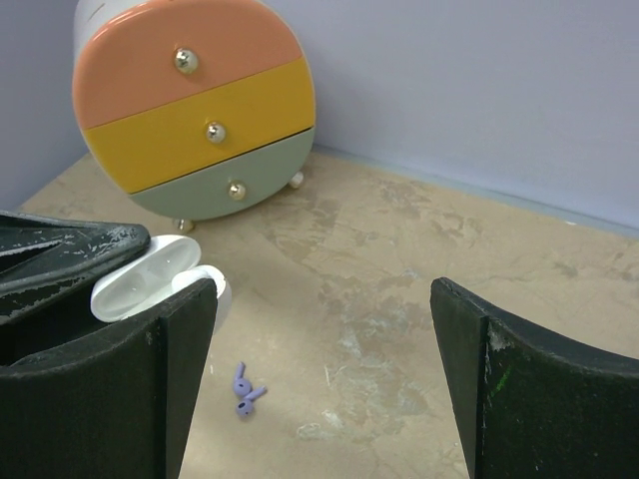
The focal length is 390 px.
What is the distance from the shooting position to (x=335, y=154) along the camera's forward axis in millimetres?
585

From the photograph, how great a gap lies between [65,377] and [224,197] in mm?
409

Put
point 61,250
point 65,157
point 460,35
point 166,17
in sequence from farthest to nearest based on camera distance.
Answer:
point 65,157, point 460,35, point 166,17, point 61,250

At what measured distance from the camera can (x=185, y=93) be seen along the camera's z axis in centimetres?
36.0

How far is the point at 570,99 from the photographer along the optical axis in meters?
0.385

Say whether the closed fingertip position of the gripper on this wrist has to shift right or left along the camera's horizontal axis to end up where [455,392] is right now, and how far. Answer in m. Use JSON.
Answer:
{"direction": "right", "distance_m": 0.042}

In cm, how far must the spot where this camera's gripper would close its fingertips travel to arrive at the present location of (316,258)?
30.3

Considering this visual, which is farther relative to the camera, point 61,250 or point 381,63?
point 381,63

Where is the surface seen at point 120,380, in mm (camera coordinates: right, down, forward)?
(-43, 28, 80)

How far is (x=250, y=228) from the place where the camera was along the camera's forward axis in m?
0.493

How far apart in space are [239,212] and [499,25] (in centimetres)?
35.4

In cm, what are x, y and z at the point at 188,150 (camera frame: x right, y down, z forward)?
(-14.1, -9.7, 39.9)

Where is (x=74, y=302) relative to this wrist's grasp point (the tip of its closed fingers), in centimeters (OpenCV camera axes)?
(-10.5, 0.9, 1.4)

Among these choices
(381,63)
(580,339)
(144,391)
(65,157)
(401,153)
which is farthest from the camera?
(65,157)

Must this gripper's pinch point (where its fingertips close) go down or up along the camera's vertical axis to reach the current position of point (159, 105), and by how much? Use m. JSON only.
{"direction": "up", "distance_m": 0.144}

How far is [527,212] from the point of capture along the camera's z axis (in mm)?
460

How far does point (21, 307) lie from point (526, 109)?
45.4 centimetres

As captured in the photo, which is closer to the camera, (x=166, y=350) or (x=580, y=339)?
(x=166, y=350)

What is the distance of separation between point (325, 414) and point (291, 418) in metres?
0.031

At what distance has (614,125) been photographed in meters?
0.381

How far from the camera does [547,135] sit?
16.60 inches

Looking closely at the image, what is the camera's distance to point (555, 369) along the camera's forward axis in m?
0.070

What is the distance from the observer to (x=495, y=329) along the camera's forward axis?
0.311ft

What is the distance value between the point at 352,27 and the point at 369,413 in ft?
1.342

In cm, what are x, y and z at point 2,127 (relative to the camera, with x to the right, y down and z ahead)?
(-46.2, -16.8, 55.3)

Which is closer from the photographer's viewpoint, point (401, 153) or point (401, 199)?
point (401, 199)

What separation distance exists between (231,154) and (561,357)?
39.7 cm
